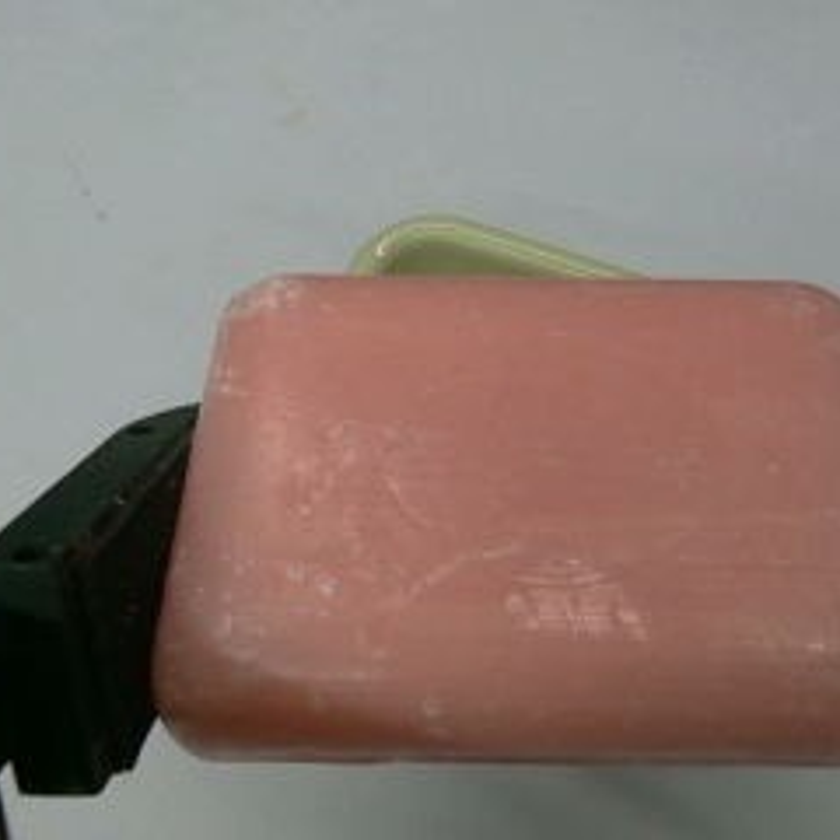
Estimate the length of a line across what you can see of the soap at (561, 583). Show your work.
Physical size ≈ 4.9 cm
Edge pixels: (561, 281), (561, 761)
Apparent size = 761 - 281 = 480 px
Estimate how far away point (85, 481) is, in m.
0.08
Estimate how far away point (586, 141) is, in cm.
23.5
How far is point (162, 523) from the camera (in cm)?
7.8
